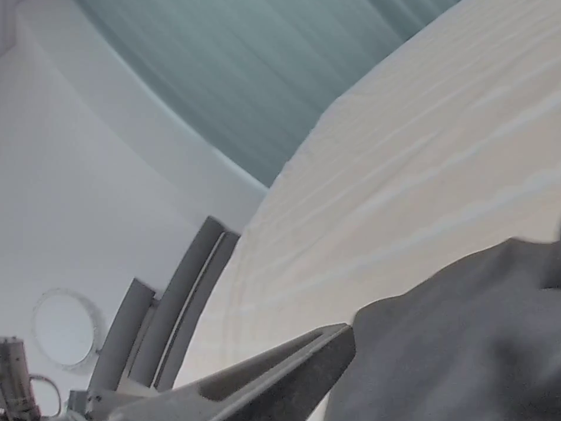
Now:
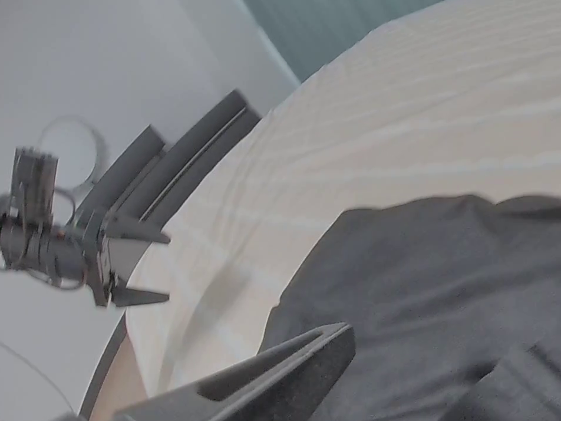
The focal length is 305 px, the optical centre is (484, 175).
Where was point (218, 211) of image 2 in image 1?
[222, 350]
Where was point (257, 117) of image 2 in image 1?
[237, 236]
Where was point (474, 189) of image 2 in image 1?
[510, 232]
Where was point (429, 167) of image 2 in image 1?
[437, 224]
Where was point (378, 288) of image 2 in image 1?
[438, 406]
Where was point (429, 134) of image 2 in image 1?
[421, 189]
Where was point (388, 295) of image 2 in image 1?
[458, 413]
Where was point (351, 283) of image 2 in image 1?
[399, 409]
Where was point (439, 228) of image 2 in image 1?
[488, 297]
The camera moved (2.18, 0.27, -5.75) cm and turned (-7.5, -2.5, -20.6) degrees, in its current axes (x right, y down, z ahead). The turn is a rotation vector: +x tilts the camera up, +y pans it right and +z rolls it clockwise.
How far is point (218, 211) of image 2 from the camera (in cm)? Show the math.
In image 1: (222, 350)
Lens distortion: too large to triangulate
Estimated depth ~ 48.1 cm
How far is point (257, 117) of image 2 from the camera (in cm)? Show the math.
In image 1: (237, 236)
Lens distortion: too large to triangulate
Estimated depth ~ 193.9 cm
